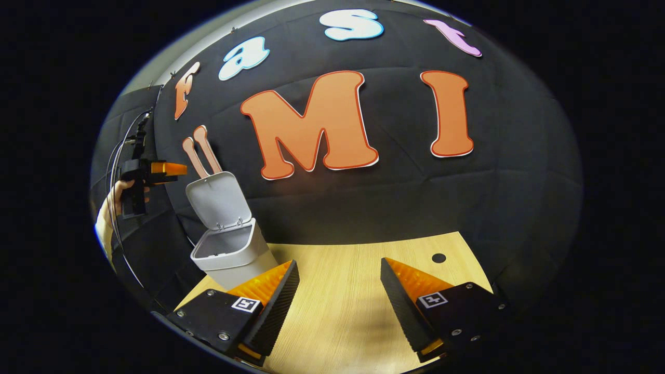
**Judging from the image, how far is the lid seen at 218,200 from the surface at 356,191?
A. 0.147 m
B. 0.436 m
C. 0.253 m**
B. 0.436 m

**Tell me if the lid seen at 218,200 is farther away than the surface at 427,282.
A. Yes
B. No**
A. Yes

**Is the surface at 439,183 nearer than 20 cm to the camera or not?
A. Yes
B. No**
B. No

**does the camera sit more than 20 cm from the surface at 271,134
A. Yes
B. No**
A. Yes

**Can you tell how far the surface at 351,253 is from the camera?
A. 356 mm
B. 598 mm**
B. 598 mm

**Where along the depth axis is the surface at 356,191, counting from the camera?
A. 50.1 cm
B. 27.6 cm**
A. 50.1 cm

